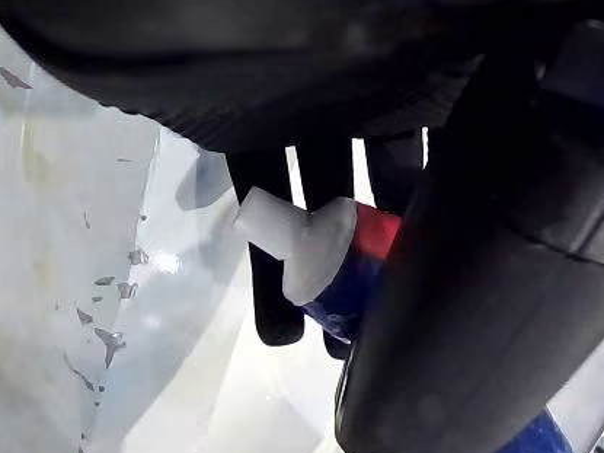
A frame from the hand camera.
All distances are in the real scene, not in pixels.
What's the distance between the spot at (400, 363) and the spot at (357, 324)?
Answer: roughly 4.6 centimetres
What's the camera depth reading for the spot at (357, 324)?
Answer: roughly 10.6 centimetres
Camera distance of the spot at (545, 261)?
Answer: roughly 4.4 centimetres
How much distance separates the camera from the spot at (521, 382)?
Answer: roughly 5.5 centimetres
How far from the camera would you say the spot at (261, 8) is?
Answer: roughly 4.6 centimetres
I want to know how far the spot at (400, 363) is from the camera.
Answer: roughly 6.0 centimetres
What distance is there between the spot at (545, 261) and the spot at (453, 404)?
Answer: roughly 2.7 centimetres
